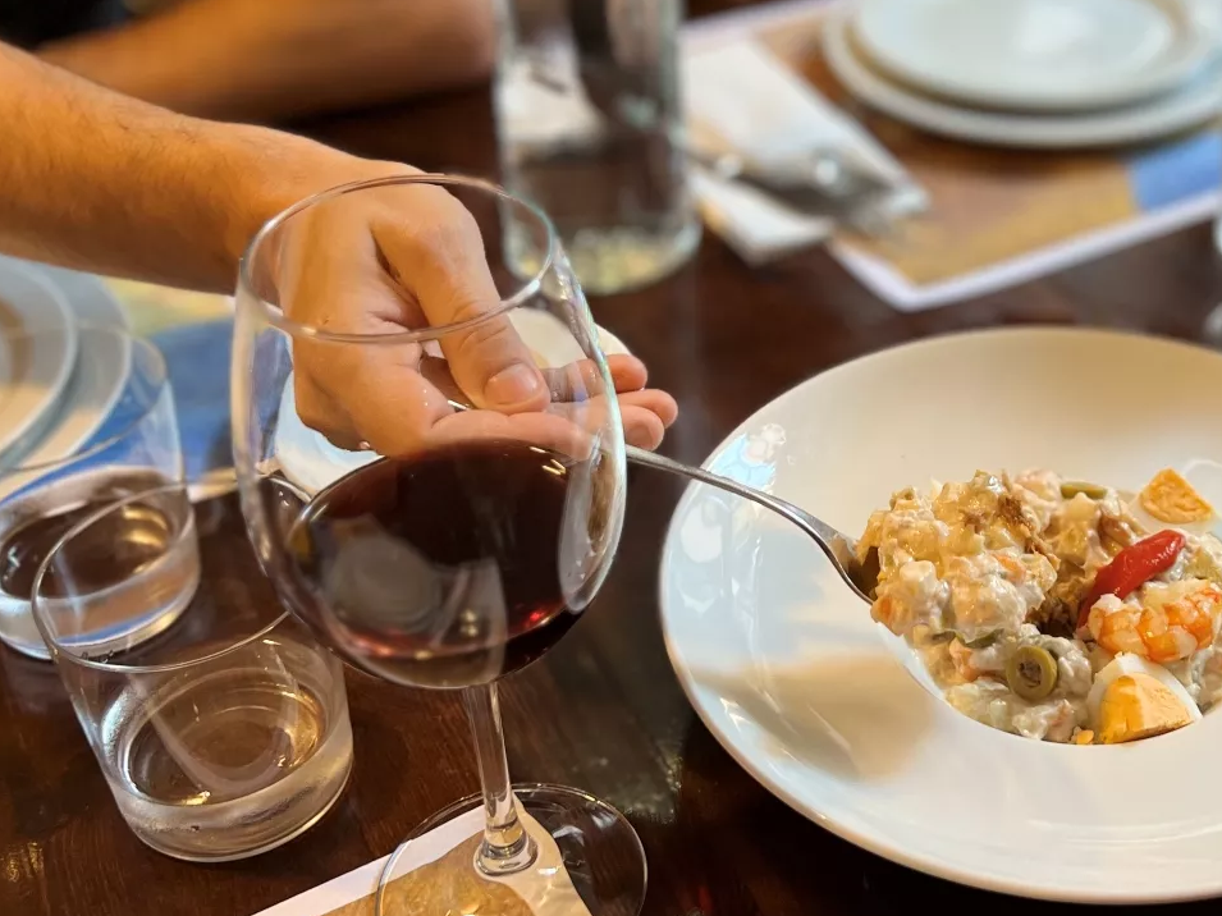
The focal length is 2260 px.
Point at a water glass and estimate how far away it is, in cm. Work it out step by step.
Pixel: (191, 682)
Opposite edges: (92, 516), (289, 839)
Size in the image = sqrt((289 - 92)^2 + (839 - 516)^2) = 378 px
Actual size: about 11.4 cm
Distance = focal length * actual size / size in the image = 2260 * 11.4 / 378 = 68.2 cm
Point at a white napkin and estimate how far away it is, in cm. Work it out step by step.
Pixel: (770, 134)
Opposite edges: (687, 46), (834, 230)
Size in the image = sqrt((834 - 687)^2 + (230 - 46)^2) = 236 px
Actual size: about 10.4 cm
Distance = focal length * actual size / size in the image = 2260 * 10.4 / 236 = 99.6 cm
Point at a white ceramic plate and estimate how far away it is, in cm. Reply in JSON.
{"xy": [1139, 802], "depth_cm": 63.1}
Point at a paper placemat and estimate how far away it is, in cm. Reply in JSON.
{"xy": [1136, 183], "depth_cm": 98.7}
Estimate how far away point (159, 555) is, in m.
0.738
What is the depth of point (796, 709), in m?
0.660
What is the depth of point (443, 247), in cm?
65.8
